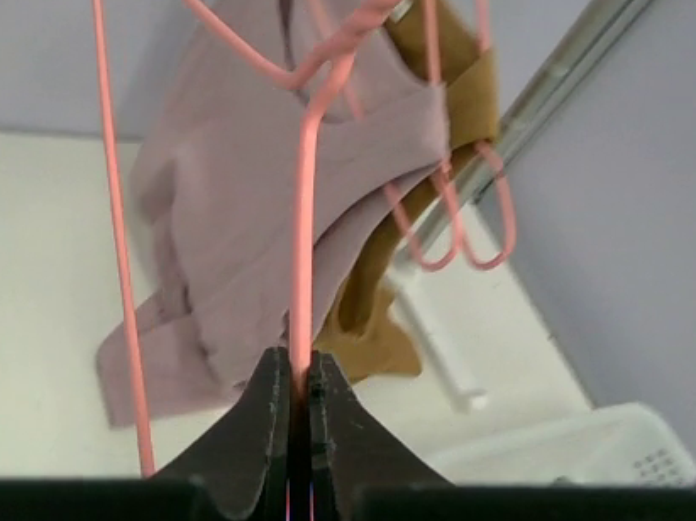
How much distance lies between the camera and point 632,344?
2.864 feet

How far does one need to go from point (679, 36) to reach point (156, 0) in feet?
2.017

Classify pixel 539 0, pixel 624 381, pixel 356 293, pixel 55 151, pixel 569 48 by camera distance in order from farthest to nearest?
pixel 624 381, pixel 539 0, pixel 55 151, pixel 569 48, pixel 356 293

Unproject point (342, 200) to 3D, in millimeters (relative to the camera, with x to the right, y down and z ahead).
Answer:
(-4, -37, 415)

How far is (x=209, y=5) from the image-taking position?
0.641 metres

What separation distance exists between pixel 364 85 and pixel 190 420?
1.048 ft

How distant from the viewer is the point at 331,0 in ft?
1.566

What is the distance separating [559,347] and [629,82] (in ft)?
1.196

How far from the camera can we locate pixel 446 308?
0.814m

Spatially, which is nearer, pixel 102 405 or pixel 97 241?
pixel 102 405

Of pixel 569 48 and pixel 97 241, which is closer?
pixel 569 48

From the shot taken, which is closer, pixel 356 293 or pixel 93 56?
pixel 356 293

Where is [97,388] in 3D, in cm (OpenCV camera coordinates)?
(-21.0, 10.7, 53.8)

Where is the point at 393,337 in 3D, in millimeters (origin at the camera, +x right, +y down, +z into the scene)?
(49, 84, 718)

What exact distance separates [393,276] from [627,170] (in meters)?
0.356

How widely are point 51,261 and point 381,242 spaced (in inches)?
13.13

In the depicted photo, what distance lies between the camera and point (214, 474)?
79 mm

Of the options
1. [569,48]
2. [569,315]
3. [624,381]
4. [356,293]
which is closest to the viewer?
[356,293]

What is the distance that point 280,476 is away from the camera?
0.267ft

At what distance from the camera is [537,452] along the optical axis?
617 millimetres

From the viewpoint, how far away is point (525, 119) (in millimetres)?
615

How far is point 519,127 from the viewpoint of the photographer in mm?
621

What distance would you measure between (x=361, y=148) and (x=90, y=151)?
1.375 feet
